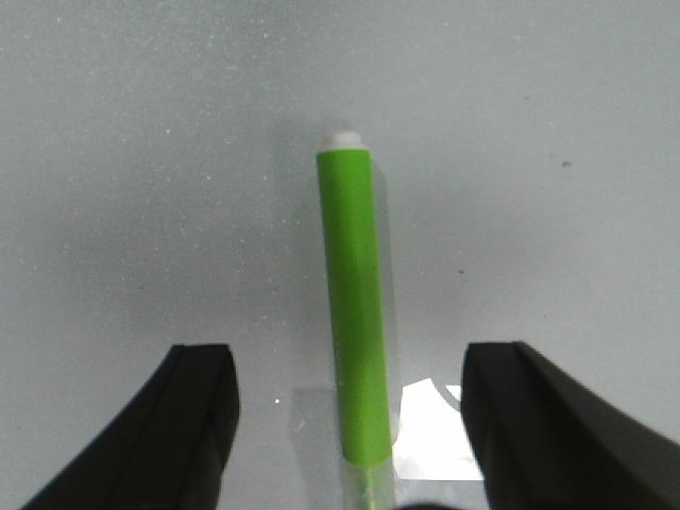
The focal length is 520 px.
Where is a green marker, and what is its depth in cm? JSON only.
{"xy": [343, 159], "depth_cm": 14.7}
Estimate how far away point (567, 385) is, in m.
0.090
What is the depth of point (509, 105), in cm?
15.9
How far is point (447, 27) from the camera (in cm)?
15.9
